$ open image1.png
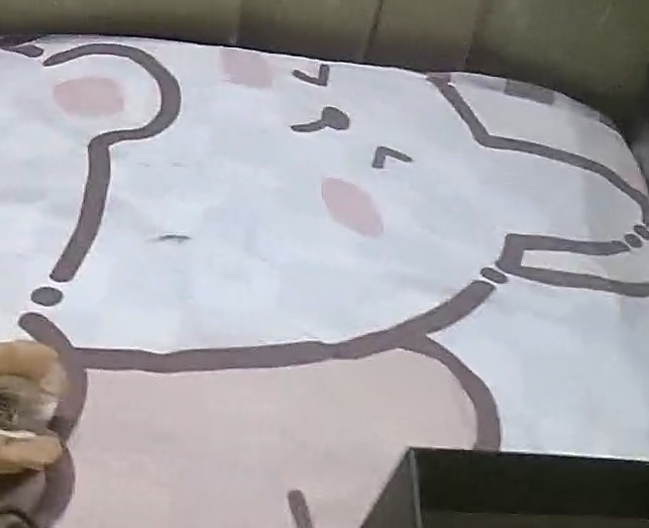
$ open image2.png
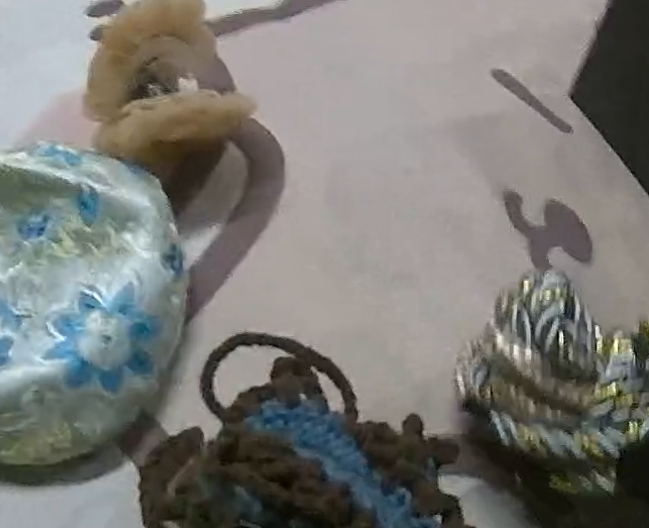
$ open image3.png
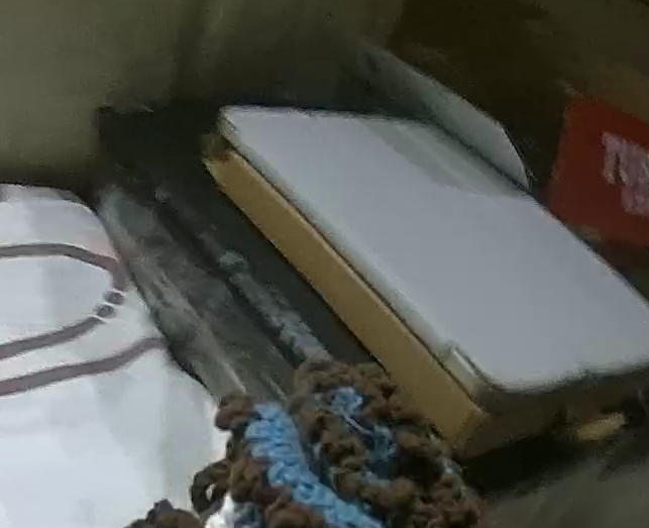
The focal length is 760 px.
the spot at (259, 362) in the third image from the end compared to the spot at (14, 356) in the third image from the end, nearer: spot at (14, 356) in the third image from the end
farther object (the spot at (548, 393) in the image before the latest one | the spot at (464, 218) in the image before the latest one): spot at (464, 218) in the image before the latest one
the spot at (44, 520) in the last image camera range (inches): 13
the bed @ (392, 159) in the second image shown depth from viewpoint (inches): 9
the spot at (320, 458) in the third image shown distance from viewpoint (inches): 4
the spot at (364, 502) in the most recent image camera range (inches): 4
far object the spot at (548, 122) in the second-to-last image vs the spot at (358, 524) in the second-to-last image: spot at (548, 122) in the second-to-last image
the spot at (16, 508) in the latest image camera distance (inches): 13
